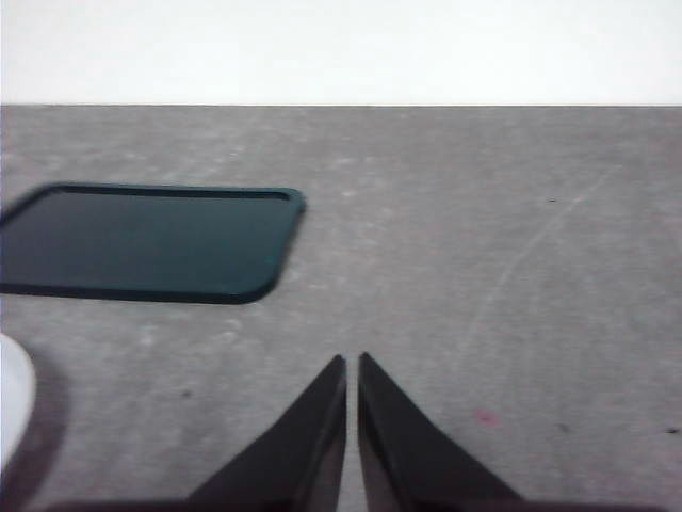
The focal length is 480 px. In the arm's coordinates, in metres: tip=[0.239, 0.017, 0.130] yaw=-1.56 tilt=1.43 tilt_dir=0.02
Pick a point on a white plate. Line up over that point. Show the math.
White plate: at (17, 373)
Spot straight below the gripper: below the picture
Offset right in the picture ≈ -0.192 m
Offset up in the picture ≈ 0.106 m
Picture right, in the arm's axes = (cos(yaw), sin(yaw)) = (cos(-1.56), sin(-1.56)) = (0.011, -1.000)
Picture up, in the arm's axes = (-sin(yaw), cos(yaw)) = (1.000, 0.011)
Move = offset right × picture right + offset up × picture up = -0.192 × (0.011, -1.000) + 0.106 × (1.000, 0.011) = (0.104, 0.193) m
Target = tip + move = (0.239, 0.017) + (0.104, 0.193) = (0.343, 0.210) m
Distance to move = √(0.104² + 0.193²) = 0.219 m
Lined up already (within 0.02 m)? 0.219 ≥ 0.02, so no
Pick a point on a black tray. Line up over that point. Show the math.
Black tray: at (178, 244)
Spot straight below the gripper: below the picture
Offset right in the picture ≈ -0.144 m
Offset up in the picture ≈ 0.245 m
Picture right, in the arm's axes = (cos(yaw), sin(yaw)) = (cos(-1.56), sin(-1.56)) = (0.011, -1.000)
Picture up, in the arm's axes = (-sin(yaw), cos(yaw)) = (1.000, 0.011)
Move = offset right × picture right + offset up × picture up = -0.144 × (0.011, -1.000) + 0.245 × (1.000, 0.011) = (0.243, 0.147) m
Target = tip + move = (0.239, 0.017) + (0.243, 0.147) = (0.482, 0.164) m
Distance to move = √(0.243² + 0.147²) = 0.284 m
Lined up already (within 0.02 m)? 0.284 ≥ 0.02, so no
